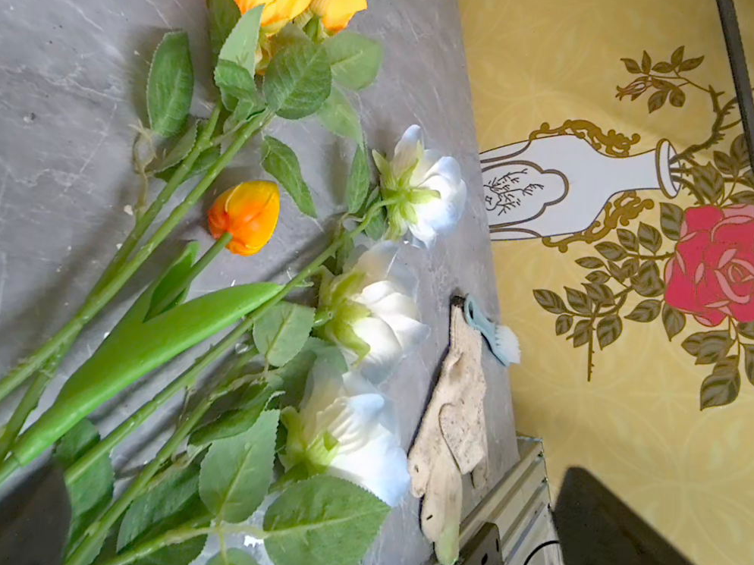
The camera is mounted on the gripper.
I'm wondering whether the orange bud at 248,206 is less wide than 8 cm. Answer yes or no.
Yes
